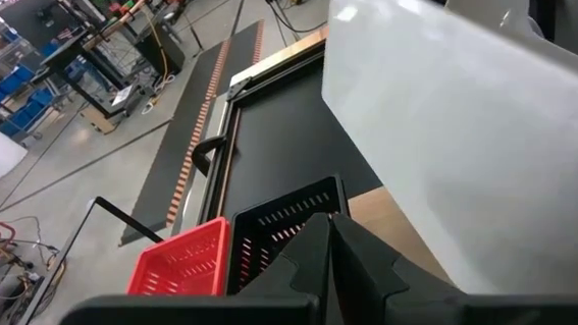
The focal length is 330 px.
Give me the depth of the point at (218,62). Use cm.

~369 centimeters

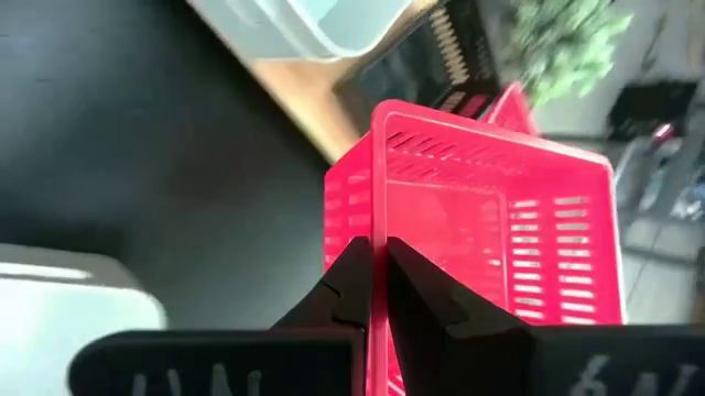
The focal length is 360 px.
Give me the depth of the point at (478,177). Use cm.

~19 centimeters

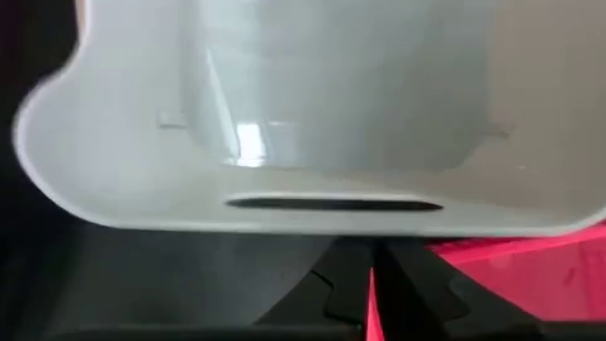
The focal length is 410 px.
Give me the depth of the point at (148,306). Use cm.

~22 centimeters

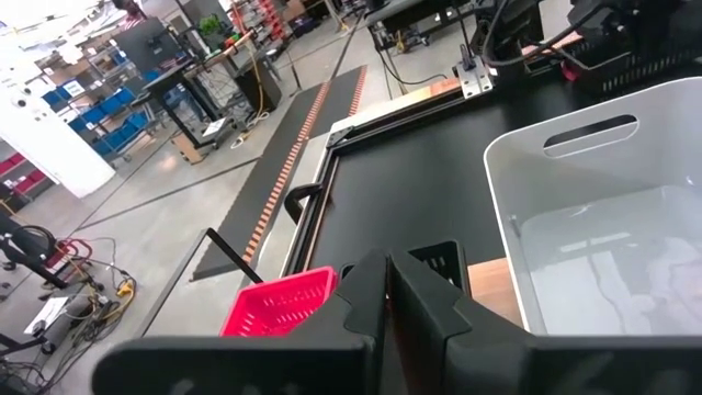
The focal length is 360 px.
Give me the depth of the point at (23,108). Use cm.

~425 centimeters

